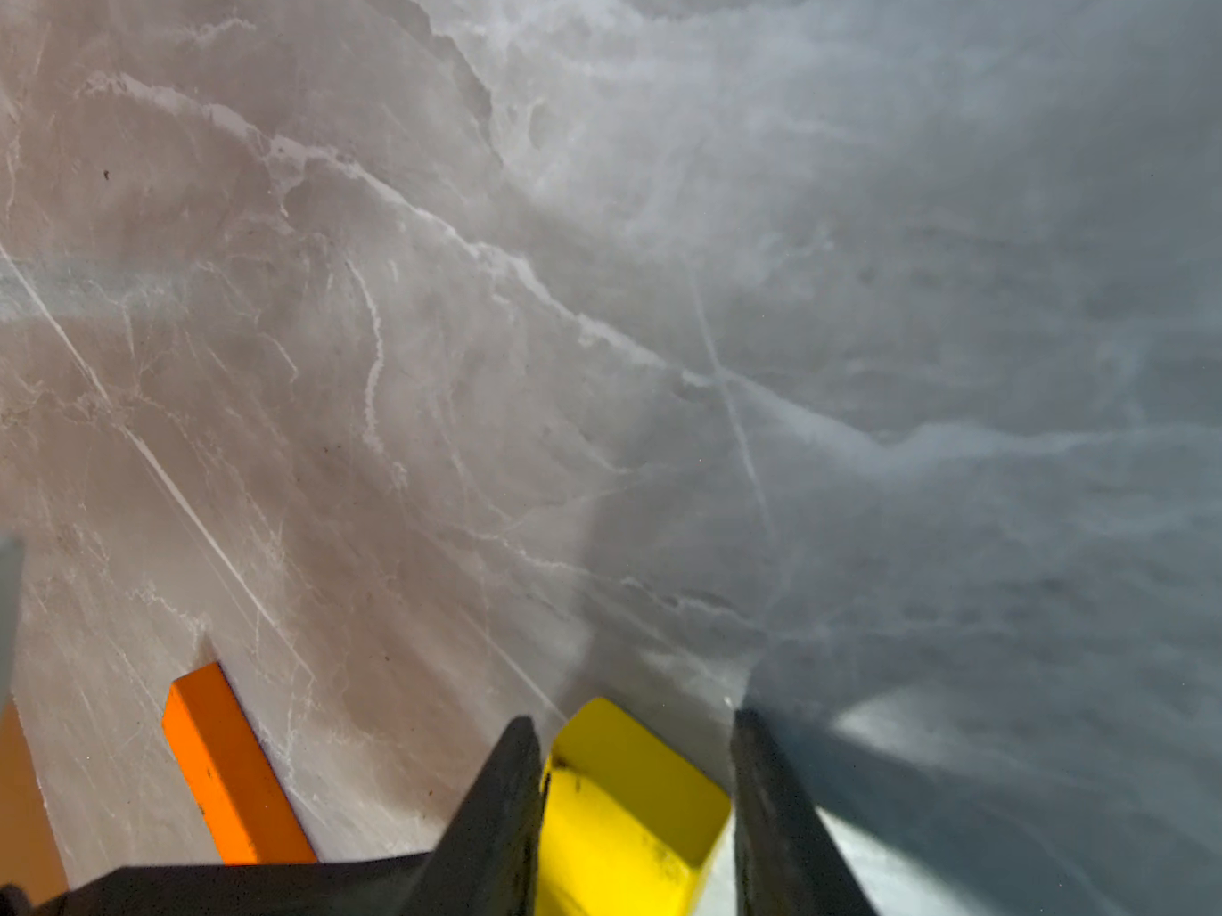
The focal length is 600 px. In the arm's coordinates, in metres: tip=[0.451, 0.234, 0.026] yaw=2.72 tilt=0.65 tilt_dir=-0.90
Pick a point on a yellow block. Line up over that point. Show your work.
Yellow block: pixel (635, 816)
Going straight down, the gripper lands at: (676, 711)
Gap right in the image: about 0.001 m
Gap up in the image: about -0.009 m
Image right, in the arm's axes = (cos(yaw), sin(yaw)) = (cos(2.72), sin(2.72)) = (-0.912, 0.409)
Image up, in the arm's axes = (-sin(yaw), cos(yaw)) = (-0.409, -0.912)
Move = gap right * image right + gap up * image up = 0.001 * (-0.912, 0.409) + (-0.009) * (-0.409, -0.912) = (0.003, 0.009) m
Target = tip + move = (0.451, 0.234) + (0.003, 0.009) = (0.454, 0.243) m
Length of the move = sqrt(0.003^2 + 0.009^2) = 0.009 m
Lined up to begin with (within 0.02 m)? 0.009 < 0.02, so yes
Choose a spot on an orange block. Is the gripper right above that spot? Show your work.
Orange block: pixel (236, 790)
Going straight down, the gripper lands at: (676, 711)
Gap right in the image: about -0.156 m
Gap up in the image: about -0.083 m
Image right, in the arm's axes = (cos(yaw), sin(yaw)) = (cos(2.72), sin(2.72)) = (-0.912, 0.409)
Image up, in the arm's axes = (-sin(yaw), cos(yaw)) = (-0.409, -0.912)
Move = gap right * image right + gap up * image up = -0.156 * (-0.912, 0.409) + (-0.083) * (-0.409, -0.912) = (0.176, 0.012) m
Target = tip + move = (0.451, 0.234) + (0.176, 0.012) = (0.627, 0.246) m
Length of the move = sqrt(0.176^2 + 0.012^2) = 0.176 m
Lined up (within 0.02 m)? 0.176 >= 0.02, so no
